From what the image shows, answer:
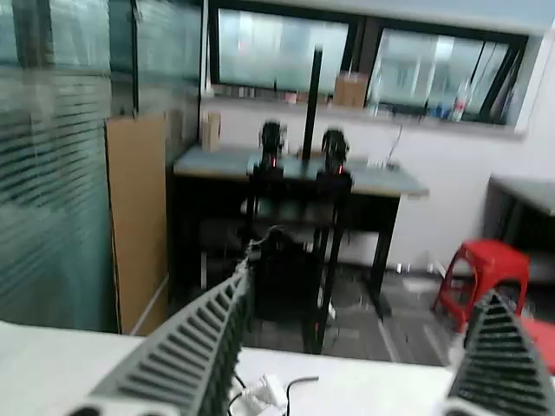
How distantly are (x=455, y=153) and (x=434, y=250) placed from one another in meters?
0.647

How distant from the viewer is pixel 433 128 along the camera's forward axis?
7.766 ft

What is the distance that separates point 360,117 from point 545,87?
105.8 centimetres

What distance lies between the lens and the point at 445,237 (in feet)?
8.498

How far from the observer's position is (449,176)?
8.064 ft

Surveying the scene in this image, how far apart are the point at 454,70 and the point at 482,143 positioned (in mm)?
467

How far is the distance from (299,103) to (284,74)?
0.627 ft

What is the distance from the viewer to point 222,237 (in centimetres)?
219.7

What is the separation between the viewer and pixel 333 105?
7.708ft

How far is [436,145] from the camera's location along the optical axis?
2.397 metres

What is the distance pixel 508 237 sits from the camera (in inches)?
95.38

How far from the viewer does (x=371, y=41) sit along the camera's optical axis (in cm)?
225.8

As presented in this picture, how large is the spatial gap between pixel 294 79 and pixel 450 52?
911 mm

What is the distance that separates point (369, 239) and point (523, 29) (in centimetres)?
147.0

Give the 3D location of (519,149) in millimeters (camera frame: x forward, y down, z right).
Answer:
(2391, -328, 1515)

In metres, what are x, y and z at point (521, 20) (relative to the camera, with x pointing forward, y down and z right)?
(2.182, -1.020, 1.408)

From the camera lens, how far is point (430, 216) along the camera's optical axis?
2546 millimetres

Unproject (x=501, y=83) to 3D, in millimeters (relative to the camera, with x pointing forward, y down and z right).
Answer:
(2341, -712, 1381)
